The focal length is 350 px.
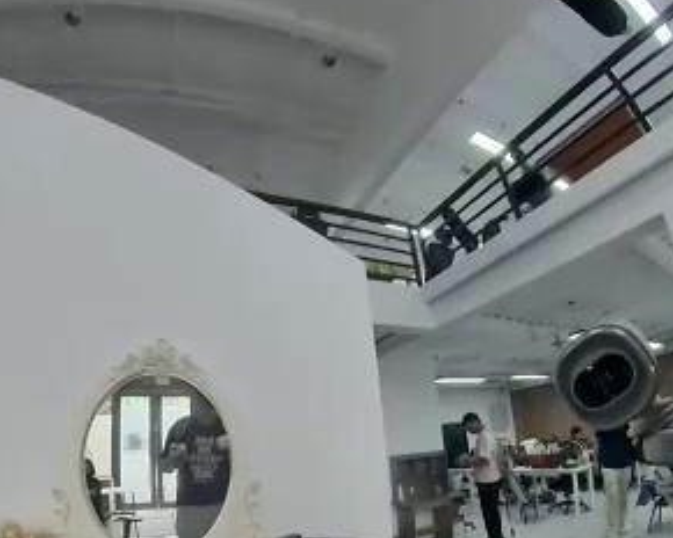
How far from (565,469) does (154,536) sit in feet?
19.603

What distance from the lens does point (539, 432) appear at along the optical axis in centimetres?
556.9

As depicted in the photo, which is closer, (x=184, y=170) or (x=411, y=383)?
(x=184, y=170)

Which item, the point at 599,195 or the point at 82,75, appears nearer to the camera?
the point at 599,195

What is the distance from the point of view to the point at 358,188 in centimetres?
590.6

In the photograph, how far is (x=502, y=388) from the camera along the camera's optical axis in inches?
242.78

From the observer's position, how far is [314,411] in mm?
1126

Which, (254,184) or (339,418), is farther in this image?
(254,184)

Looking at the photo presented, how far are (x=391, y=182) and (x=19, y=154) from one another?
570.3 centimetres

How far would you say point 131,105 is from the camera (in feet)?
15.352

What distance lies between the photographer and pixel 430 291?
3994 mm

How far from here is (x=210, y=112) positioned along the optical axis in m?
5.175

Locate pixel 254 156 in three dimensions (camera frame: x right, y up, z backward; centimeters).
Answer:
(-135.8, 196.1, -602.3)

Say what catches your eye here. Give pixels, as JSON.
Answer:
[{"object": "oval mirror", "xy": [158, 460]}]

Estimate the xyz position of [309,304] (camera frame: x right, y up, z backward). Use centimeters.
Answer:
(-10.0, -13.4, -133.5)

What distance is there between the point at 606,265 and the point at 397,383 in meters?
2.803

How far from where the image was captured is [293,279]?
1.360m

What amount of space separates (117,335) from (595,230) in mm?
3142
